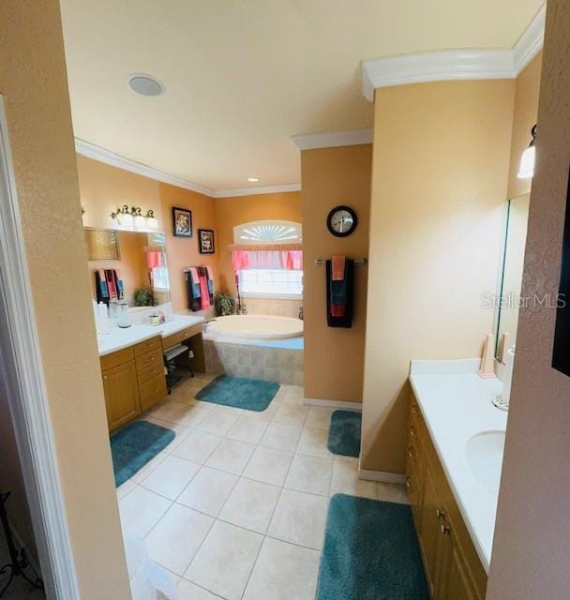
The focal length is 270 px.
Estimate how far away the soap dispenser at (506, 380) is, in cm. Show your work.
Edges: (510, 348), (502, 410)
Physical size: about 32.3 cm
Size in the image = sqrt((510 - 502)^2 + (410 - 348)^2) = 63 px
Depth = focal length * physical size / size in the image = 270 * 32.3 / 63 = 138.4 cm
